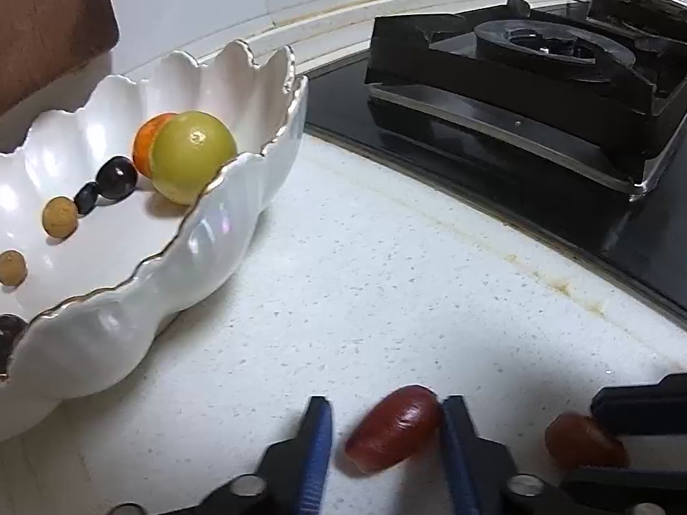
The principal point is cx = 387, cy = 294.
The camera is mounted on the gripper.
Q: What is the 3D position of the blueberry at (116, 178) relative to the camera, given as x, y, z in inches with axes x right, y up, z forward?
A: [-6.5, 3.0, 8.3]
Q: Along the camera axes (x right, y up, z forward), how far is the red date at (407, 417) from the camera in each direction? Give signed values in inches.
A: [0.3, -1.3, 4.5]
